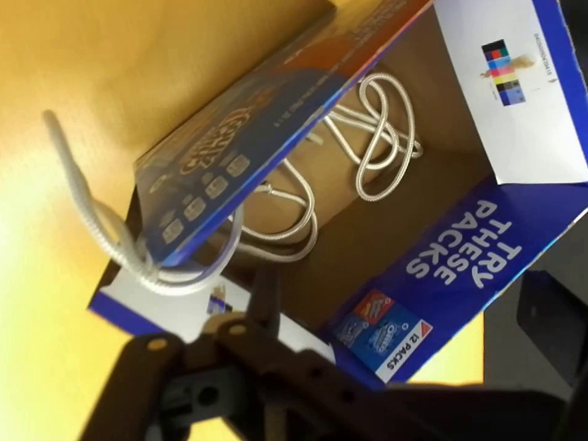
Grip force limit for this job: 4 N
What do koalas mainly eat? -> Koalas mainly eat eucalyptus leaves.
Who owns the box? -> Can't tell from the photo.
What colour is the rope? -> The rope is white.
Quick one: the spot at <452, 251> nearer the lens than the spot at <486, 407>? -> No.
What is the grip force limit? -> 4 N.
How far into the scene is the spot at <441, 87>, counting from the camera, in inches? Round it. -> Approximately 14 in.
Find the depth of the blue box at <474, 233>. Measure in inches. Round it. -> Approximately 12 in.
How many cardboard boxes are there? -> There is one cardboard box.
